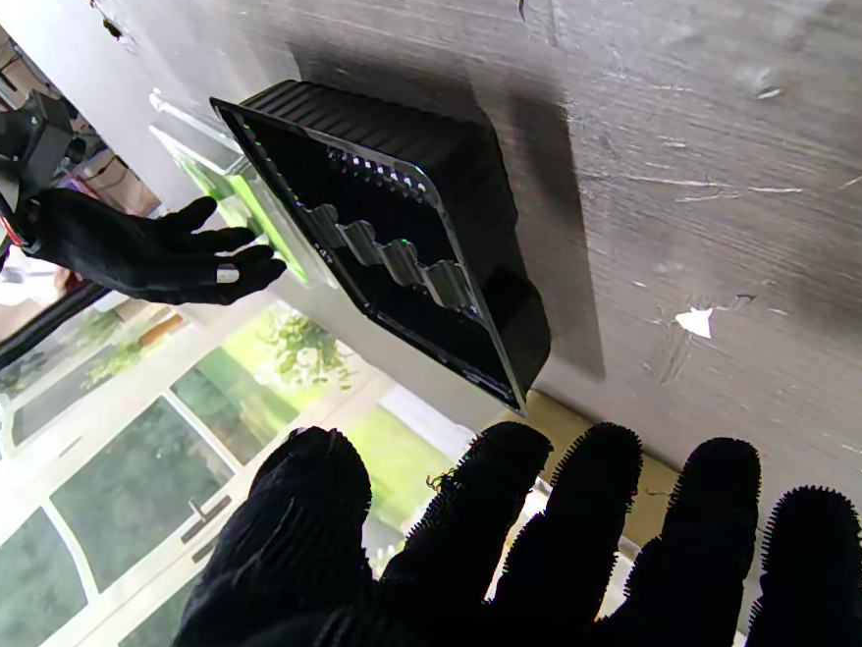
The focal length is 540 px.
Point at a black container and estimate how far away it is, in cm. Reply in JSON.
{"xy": [422, 274], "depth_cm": 23.6}
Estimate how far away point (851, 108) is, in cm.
10.3
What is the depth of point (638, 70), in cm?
12.8
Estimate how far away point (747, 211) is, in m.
0.137
